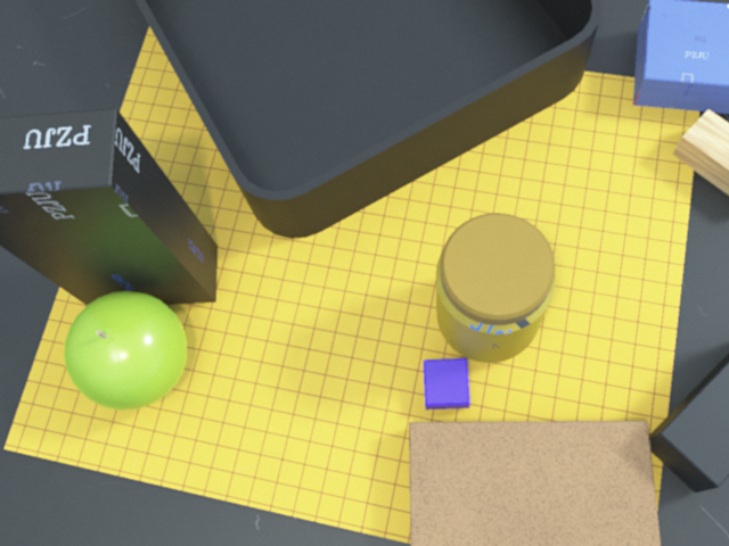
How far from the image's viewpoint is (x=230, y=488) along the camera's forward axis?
491mm

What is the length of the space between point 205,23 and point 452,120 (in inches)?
8.59

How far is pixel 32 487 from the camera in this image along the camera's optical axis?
504 mm

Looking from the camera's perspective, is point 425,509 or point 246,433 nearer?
point 425,509

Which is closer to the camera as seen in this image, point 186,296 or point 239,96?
point 186,296

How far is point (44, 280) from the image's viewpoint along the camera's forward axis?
549 mm

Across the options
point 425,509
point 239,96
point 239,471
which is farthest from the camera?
point 239,96

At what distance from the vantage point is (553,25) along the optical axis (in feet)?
1.873

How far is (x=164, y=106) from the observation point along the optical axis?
0.582 metres

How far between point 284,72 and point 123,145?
0.223 meters

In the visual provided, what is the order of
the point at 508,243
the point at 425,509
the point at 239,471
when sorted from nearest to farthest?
the point at 508,243 → the point at 425,509 → the point at 239,471

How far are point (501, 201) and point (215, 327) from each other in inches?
7.98

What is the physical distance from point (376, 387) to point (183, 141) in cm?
22.2

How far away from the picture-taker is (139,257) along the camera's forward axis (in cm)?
44.7

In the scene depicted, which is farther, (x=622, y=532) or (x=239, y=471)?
(x=239, y=471)

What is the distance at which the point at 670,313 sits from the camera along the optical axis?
19.76 inches

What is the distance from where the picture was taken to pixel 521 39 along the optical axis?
57.0 centimetres

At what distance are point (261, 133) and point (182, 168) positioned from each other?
0.060 meters

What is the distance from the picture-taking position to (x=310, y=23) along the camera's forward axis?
59.0 cm

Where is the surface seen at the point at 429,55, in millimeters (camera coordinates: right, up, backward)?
(46, 152, -572)

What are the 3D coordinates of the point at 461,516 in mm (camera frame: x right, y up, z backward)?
(54, -135, -453)

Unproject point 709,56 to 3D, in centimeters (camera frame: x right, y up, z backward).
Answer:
(21.6, 13.6, -51.8)

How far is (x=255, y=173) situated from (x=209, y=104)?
6.6cm
